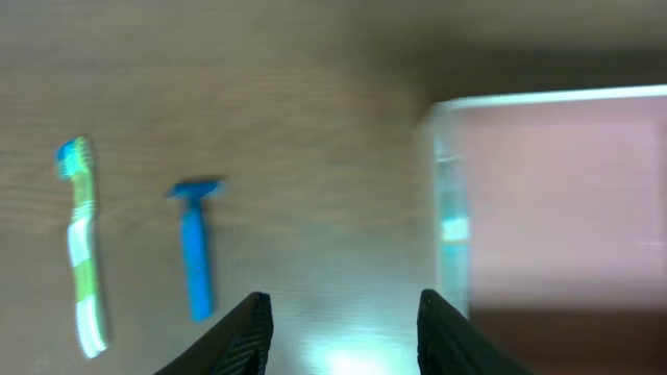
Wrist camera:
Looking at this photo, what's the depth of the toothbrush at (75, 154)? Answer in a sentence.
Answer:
Relative to the camera, the toothbrush at (75, 154) sits at a depth of 303 millimeters.
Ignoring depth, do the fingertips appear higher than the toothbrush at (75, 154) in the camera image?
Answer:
No.
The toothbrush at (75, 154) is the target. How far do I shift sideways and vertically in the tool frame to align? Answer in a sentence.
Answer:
Aligning the claw with the toothbrush at (75, 154) in gripper coordinates takes 235 millimeters to the left and 34 millimeters down.
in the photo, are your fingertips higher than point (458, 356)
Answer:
Yes.
